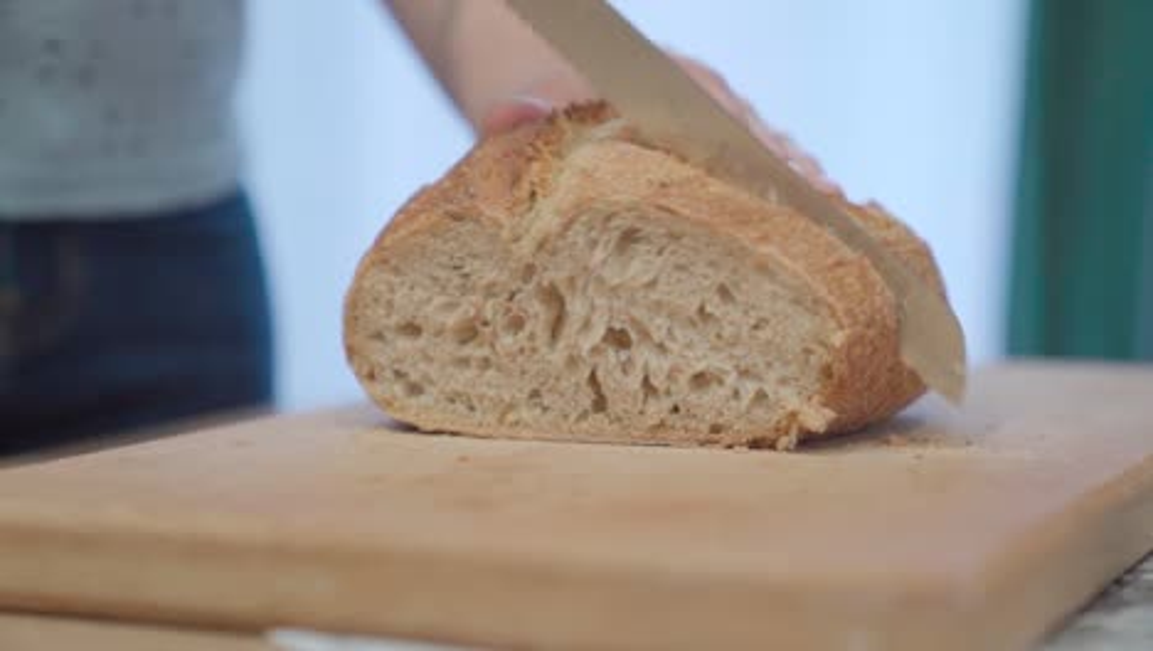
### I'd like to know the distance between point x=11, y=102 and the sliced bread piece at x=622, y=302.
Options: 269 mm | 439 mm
269 mm

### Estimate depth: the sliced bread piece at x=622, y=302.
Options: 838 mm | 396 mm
838 mm

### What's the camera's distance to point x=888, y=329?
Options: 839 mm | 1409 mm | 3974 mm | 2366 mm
839 mm

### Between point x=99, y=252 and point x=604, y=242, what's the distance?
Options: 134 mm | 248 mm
248 mm

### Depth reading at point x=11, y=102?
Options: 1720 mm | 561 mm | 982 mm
982 mm

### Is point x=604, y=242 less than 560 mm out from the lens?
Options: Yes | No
No

